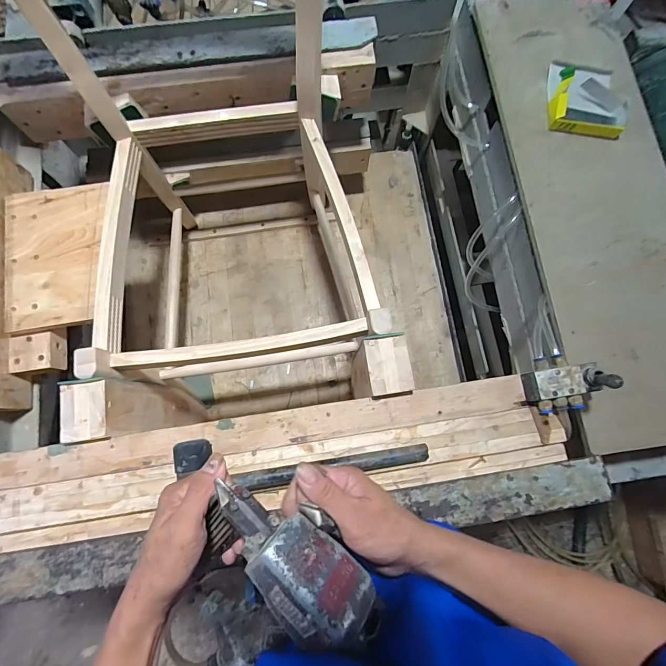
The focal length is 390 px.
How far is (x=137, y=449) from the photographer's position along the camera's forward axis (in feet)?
1.766

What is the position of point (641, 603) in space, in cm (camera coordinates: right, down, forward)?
(25.1, 22.0, 31.8)

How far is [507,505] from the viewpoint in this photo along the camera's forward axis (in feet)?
1.756

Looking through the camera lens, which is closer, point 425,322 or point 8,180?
point 8,180

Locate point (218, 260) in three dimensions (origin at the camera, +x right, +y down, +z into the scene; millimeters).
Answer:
(-313, -197, 1062)

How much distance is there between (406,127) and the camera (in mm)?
1068

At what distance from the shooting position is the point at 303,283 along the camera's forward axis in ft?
3.433

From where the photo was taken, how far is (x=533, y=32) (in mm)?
726

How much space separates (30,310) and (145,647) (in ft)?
1.738

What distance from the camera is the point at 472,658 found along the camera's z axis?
0.895 ft

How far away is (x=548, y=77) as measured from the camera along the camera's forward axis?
691 millimetres

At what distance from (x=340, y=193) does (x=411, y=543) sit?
522 mm

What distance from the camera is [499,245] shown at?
0.754 metres

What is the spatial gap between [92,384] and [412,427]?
44.7 centimetres

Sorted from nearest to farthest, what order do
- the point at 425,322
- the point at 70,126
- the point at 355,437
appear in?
1. the point at 355,437
2. the point at 70,126
3. the point at 425,322

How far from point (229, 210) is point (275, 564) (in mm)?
970

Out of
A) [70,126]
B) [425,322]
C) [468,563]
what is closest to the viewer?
[468,563]

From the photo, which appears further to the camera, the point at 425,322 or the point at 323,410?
the point at 425,322

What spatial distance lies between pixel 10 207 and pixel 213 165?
15.90 inches

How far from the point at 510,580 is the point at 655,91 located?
1035 mm

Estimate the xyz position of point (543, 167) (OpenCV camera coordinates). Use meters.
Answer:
(0.350, -0.275, 0.648)

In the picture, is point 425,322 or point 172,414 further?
point 425,322

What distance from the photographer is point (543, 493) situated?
537mm
